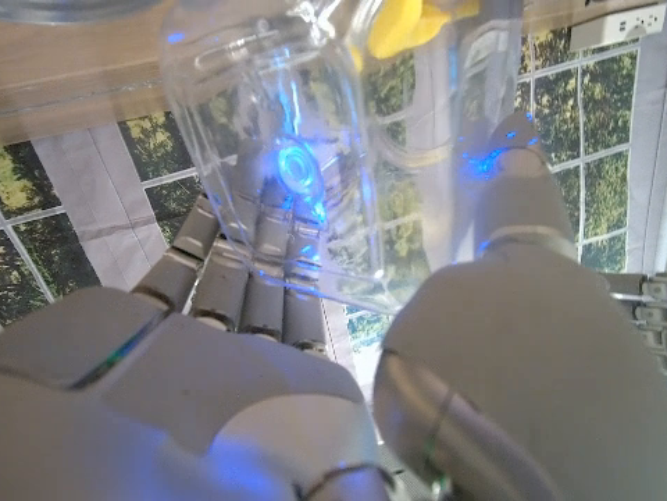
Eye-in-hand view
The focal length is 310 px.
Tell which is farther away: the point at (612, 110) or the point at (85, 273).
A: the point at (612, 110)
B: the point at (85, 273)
A

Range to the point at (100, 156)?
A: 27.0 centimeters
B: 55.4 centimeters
B

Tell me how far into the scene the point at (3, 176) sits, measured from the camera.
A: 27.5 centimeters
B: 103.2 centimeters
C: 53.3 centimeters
C

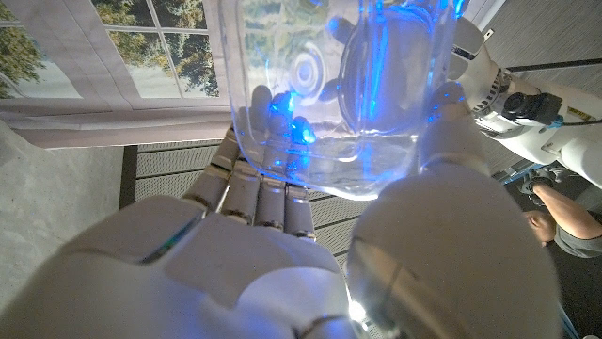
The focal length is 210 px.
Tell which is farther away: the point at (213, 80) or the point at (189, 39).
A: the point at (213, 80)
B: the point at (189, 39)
A

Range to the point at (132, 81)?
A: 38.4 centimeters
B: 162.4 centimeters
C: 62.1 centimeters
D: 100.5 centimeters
C

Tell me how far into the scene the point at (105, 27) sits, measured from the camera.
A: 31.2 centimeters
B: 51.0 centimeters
B

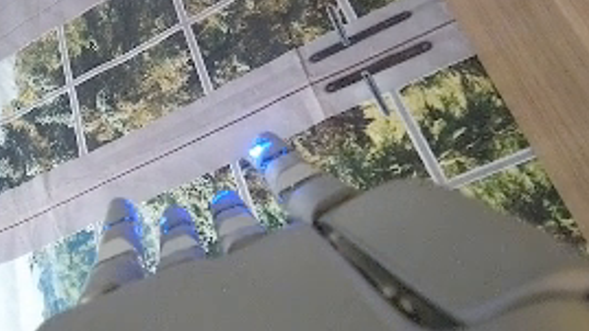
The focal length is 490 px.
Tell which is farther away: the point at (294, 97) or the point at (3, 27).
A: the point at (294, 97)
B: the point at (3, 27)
B

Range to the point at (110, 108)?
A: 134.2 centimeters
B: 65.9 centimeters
B

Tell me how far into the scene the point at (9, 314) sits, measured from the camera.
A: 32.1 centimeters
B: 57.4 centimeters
B

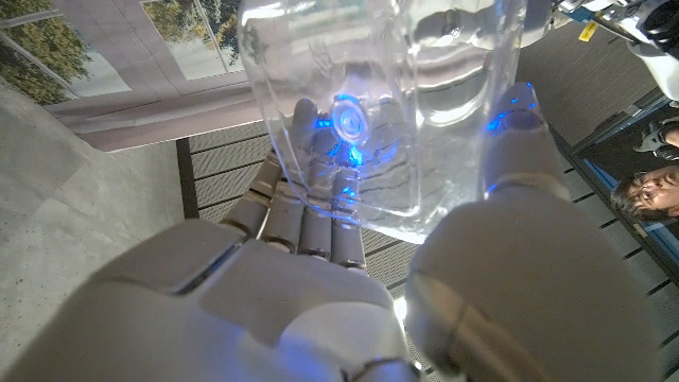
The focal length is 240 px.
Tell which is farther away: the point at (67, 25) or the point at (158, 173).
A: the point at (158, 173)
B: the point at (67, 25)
A

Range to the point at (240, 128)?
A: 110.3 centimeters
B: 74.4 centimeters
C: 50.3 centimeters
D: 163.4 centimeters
D

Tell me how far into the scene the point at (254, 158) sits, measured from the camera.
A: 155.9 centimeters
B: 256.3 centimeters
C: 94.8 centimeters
A

